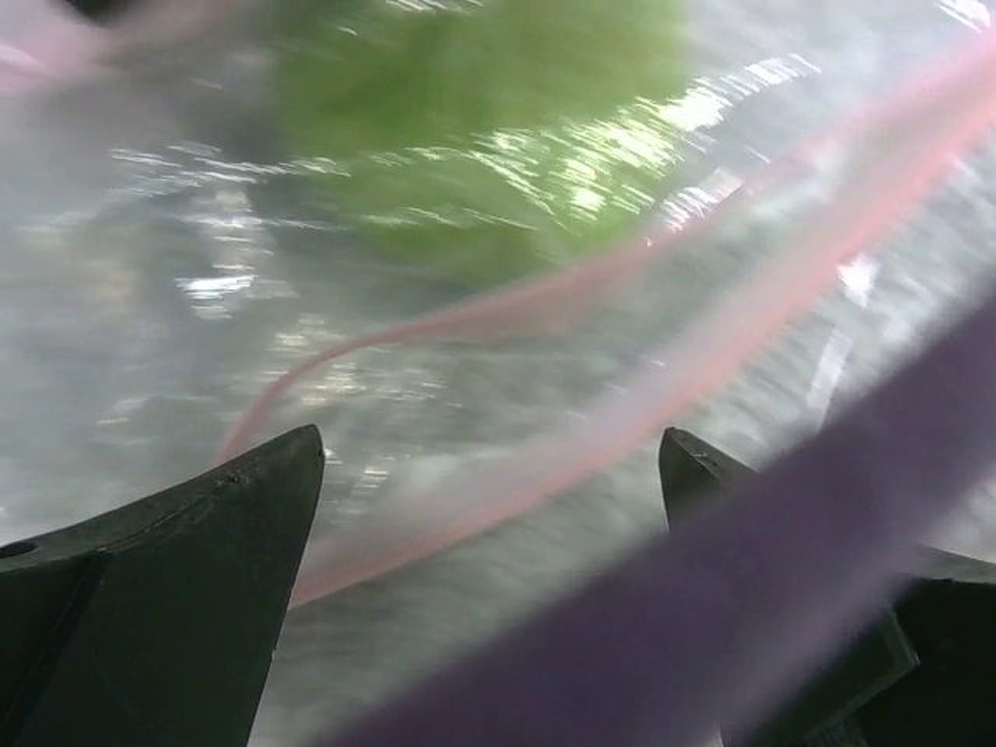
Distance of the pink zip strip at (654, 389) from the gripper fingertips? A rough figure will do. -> Around 3 in to the pink zip strip at (654, 389).
